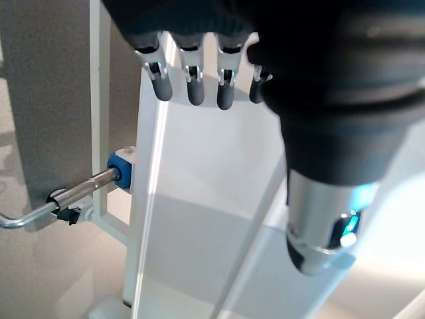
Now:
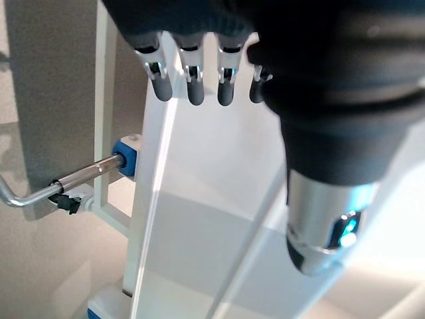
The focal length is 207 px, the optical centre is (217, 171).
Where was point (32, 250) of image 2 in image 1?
[33, 261]
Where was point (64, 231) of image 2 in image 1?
[64, 241]
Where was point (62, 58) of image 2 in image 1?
[57, 71]
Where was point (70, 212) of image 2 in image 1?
[70, 223]
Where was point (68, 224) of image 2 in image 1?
[69, 234]
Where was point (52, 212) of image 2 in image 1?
[52, 222]
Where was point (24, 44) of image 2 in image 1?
[20, 59]
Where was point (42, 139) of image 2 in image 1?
[39, 151]
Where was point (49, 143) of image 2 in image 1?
[47, 155]
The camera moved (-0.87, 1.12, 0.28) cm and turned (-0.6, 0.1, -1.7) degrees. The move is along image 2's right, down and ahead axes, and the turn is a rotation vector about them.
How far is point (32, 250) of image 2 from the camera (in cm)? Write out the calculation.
In image 1: (33, 261)
Lens distortion: small
With the camera's turn undone = (33, 261) rotated by (0.6, -0.1, 1.7) degrees = (31, 253)
Parallax in y = 253 - 250 = 3 px, too small to triangulate
Estimated depth: about 61.7 cm
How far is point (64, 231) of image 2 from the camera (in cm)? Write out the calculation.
In image 1: (64, 241)
Lens distortion: small
With the camera's turn undone = (64, 241) rotated by (0.6, -0.1, 1.7) degrees = (62, 234)
Parallax in y = 234 - 231 = 3 px, too small to triangulate
Estimated depth: about 68.5 cm
